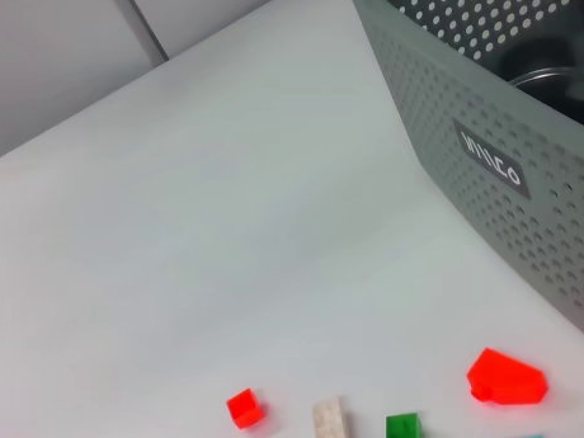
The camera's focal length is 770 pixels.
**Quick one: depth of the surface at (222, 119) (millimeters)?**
I'd estimate 666 millimeters.

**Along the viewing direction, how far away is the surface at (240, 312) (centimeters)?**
I'd estimate 49.1 centimeters.

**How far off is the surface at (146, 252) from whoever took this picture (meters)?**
Its depth is about 0.578 meters.

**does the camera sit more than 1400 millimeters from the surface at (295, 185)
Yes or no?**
No

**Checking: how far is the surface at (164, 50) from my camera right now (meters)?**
Maybe 0.812 meters.

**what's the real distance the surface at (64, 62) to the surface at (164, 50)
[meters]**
Roughly 0.103 meters in a straight line.

